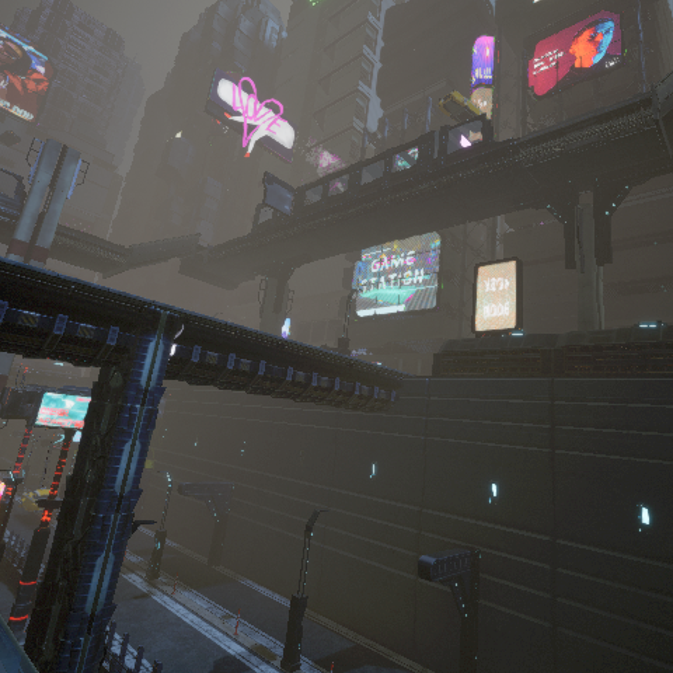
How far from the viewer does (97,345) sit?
1367 centimetres

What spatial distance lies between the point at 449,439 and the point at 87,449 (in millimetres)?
14255

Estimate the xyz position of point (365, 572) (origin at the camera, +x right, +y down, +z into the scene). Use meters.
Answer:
(1.47, 11.24, 22.35)

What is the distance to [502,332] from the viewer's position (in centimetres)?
2175

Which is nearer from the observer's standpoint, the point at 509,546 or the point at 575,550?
the point at 575,550

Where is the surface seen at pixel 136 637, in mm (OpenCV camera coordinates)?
(-8093, 12241, 20086)

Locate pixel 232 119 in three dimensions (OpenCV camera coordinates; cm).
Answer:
(-1374, -2896, 5900)

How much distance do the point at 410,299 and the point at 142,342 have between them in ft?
86.8

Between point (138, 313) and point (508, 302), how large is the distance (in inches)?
1507

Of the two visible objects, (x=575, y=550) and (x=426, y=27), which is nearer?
(x=575, y=550)

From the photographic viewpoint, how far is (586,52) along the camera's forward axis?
2921cm

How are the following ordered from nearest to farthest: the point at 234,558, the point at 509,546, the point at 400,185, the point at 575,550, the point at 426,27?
the point at 575,550 < the point at 509,546 < the point at 400,185 < the point at 234,558 < the point at 426,27

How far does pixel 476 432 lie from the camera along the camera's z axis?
1976 cm

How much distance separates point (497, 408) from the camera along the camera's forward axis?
1928 centimetres

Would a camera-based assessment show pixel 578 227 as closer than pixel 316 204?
Yes

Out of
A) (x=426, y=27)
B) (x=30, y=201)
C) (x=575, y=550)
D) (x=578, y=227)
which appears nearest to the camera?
(x=575, y=550)

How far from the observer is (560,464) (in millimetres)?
17019

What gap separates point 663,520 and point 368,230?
948 inches

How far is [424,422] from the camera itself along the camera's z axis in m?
21.8

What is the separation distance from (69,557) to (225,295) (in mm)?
63309

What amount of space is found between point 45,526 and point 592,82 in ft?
130

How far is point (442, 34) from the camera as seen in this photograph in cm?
4248

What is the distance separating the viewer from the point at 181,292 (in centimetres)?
7446
